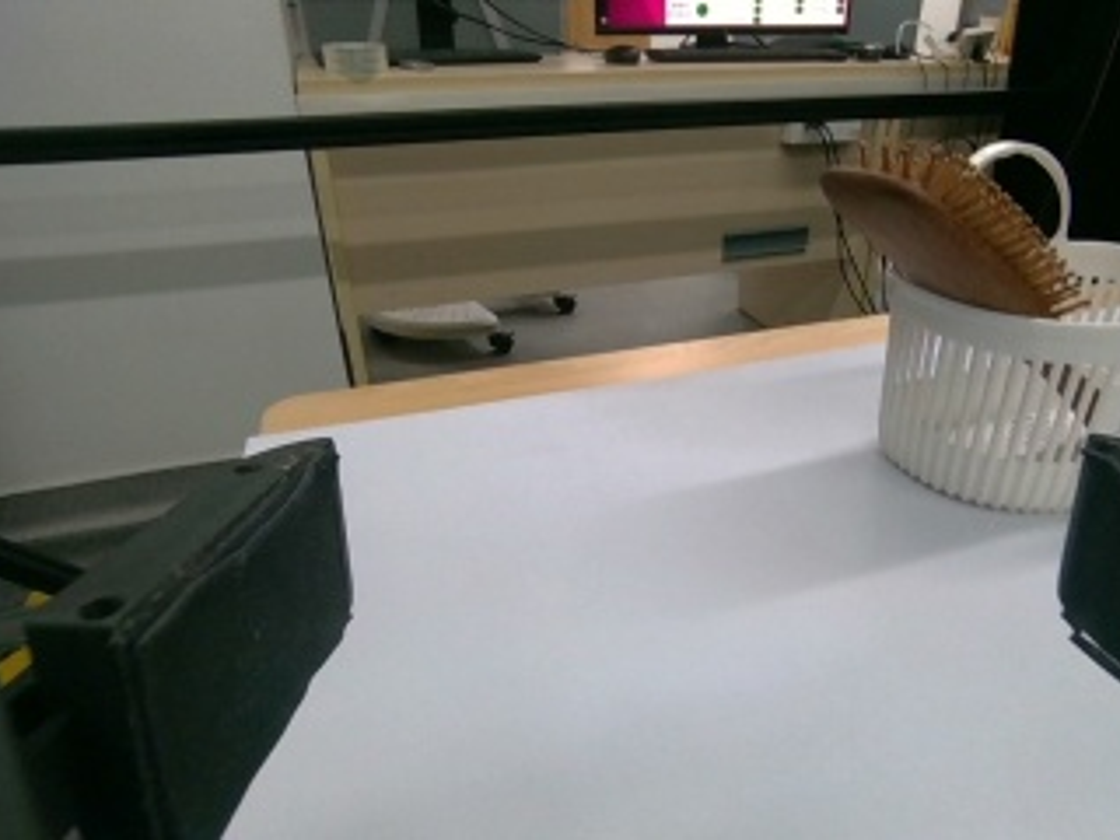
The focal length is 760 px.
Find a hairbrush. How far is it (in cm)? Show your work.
Position in the image: (943, 229)
Endpoints: (914, 282), (1000, 190)
Span in pixels = √((1000 - 914)² + (282 - 190)²) = 126 px
Physical span ≈ 5.0 cm
Depth = focal length · physical span / span in pixels = 760 · 5.0 / 126 = 30.2 cm
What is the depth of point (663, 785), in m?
0.238
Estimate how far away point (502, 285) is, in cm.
154.9
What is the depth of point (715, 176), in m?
1.573
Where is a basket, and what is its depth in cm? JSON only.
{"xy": [1041, 383], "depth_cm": 33.0}
